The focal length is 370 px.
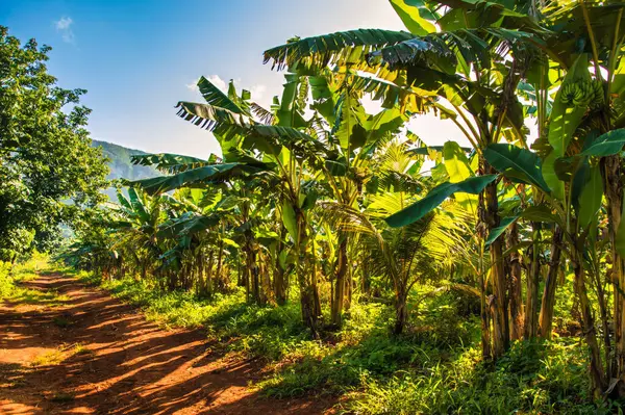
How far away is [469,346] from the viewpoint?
16.3 ft

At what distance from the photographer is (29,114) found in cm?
1177

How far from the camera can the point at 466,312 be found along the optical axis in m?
6.89

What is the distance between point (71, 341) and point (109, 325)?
1.79 meters

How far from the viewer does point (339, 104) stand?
540 cm

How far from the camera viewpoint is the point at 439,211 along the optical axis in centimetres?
504

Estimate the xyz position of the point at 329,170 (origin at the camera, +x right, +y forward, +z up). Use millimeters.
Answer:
(274, 5957, 599)

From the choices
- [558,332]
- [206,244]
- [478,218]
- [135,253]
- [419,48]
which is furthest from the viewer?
[135,253]

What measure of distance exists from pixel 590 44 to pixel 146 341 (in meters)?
8.48

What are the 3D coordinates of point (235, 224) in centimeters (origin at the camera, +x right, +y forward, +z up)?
(-194, 944, -42)

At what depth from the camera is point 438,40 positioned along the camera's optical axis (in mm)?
3219

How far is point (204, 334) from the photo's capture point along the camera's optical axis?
7906 mm

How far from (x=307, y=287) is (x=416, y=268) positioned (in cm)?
226

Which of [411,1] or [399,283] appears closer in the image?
[411,1]

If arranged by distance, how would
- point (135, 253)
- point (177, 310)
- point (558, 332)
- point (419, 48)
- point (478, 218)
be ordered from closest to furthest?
point (419, 48), point (478, 218), point (558, 332), point (177, 310), point (135, 253)

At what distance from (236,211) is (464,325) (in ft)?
20.5

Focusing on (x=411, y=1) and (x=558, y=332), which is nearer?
(x=411, y=1)

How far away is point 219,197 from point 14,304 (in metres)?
10.1

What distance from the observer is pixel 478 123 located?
411 cm

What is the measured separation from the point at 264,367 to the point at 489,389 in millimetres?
3301

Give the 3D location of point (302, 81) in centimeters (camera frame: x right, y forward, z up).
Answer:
(-18, 675, 228)

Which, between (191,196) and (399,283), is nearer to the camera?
(399,283)

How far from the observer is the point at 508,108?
3.84m
